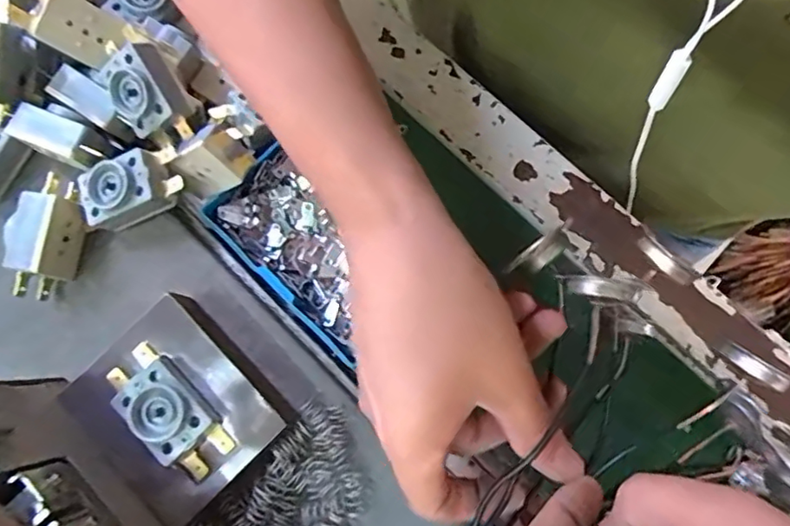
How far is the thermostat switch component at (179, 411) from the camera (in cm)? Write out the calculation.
Opposite edges: (114, 367), (210, 474)
Real span ~ 6.0 cm
Span in the image = sqrt((210 - 114)**2 + (474 - 367)**2) = 144 px
Focal length ~ 570 px
Distance from the camera = focal length * real span / span in the image = 570 * 6.0 / 144 = 23.8 cm
